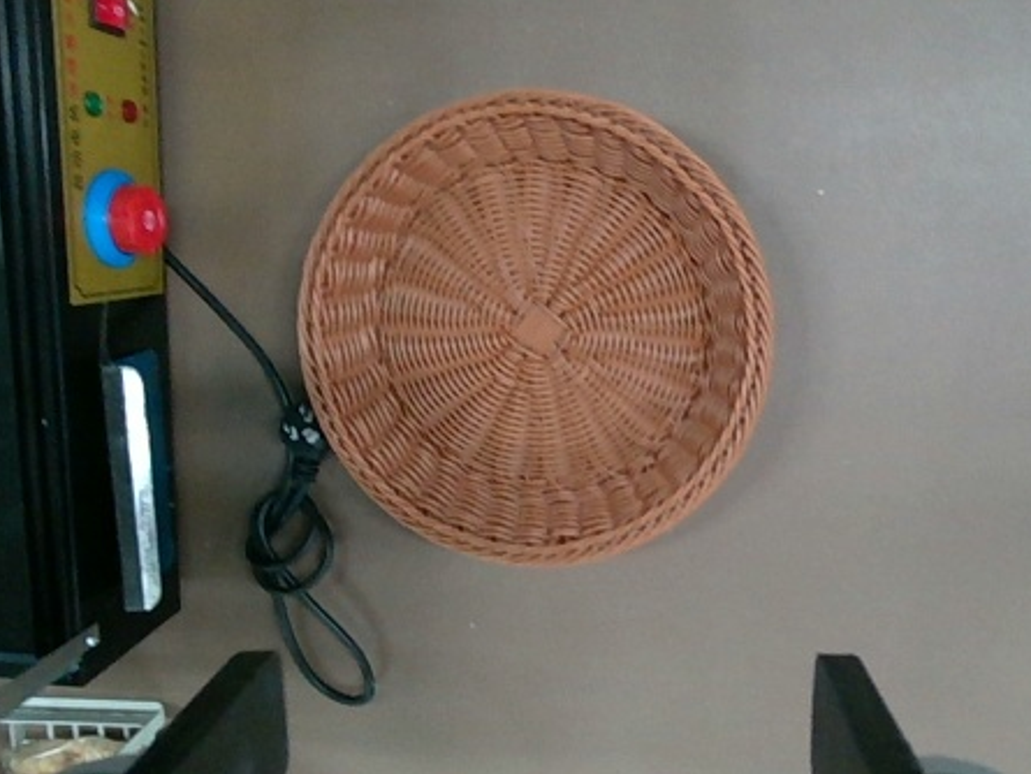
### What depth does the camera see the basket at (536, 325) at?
That's 588 mm.

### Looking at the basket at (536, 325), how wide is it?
Around 289 mm across.

